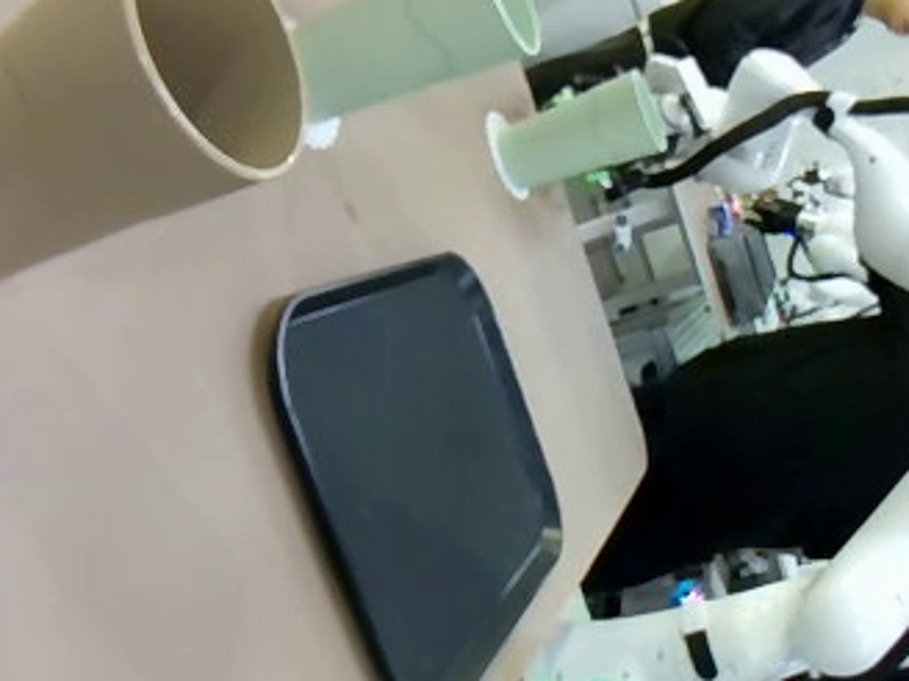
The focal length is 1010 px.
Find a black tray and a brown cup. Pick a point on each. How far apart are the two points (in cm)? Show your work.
Black tray: at (419, 469), depth ≈ 65.6 cm
Brown cup: at (65, 123), depth ≈ 24.1 cm
Gap across the image ≈ 12.8 cm
Depth gap = 65.6 - 24.1 = 41.5 cm
Distance = sqrt(gap across the image^2 + depth gap^2) = sqrt(12.8^2 + 41.5^2) = 43.4 cm
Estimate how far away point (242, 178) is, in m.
0.262
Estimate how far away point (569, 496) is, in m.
0.924
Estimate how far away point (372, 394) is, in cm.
62.5
